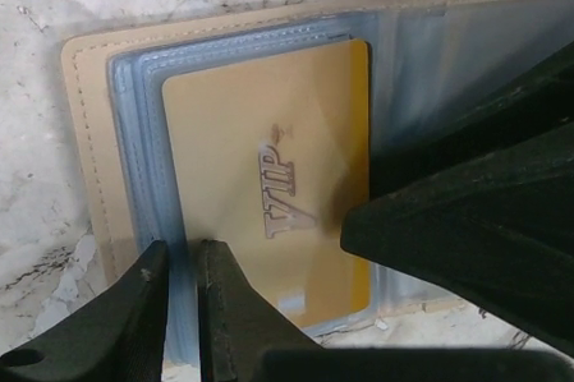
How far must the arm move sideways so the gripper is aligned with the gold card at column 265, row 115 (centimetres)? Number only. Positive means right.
2.1
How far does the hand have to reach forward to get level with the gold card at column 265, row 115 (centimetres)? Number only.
2.4
